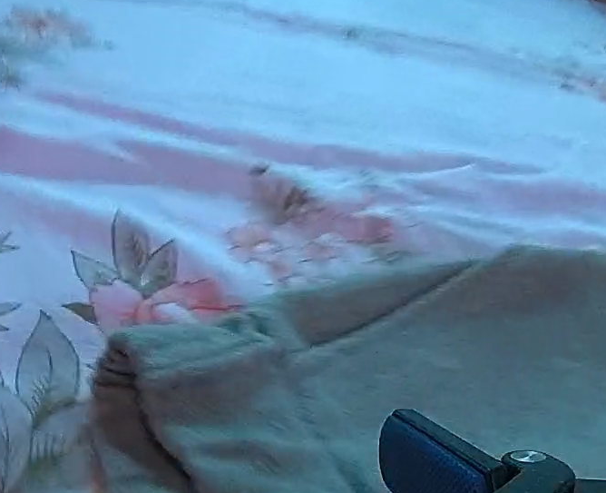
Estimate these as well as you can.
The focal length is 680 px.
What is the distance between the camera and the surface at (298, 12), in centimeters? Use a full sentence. The surface at (298, 12) is at a depth of 50.9 centimeters.
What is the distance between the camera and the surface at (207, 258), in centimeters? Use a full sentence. The surface at (207, 258) is at a depth of 24.0 centimeters.
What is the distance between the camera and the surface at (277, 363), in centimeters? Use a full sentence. The surface at (277, 363) is at a depth of 18.5 centimeters.
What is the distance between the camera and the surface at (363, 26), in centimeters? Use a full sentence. The surface at (363, 26) is at a depth of 51.0 centimeters.
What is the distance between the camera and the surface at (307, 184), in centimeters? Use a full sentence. The surface at (307, 184) is at a depth of 29.4 centimeters.
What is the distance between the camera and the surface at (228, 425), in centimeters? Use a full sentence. The surface at (228, 425) is at a depth of 16.3 centimeters.
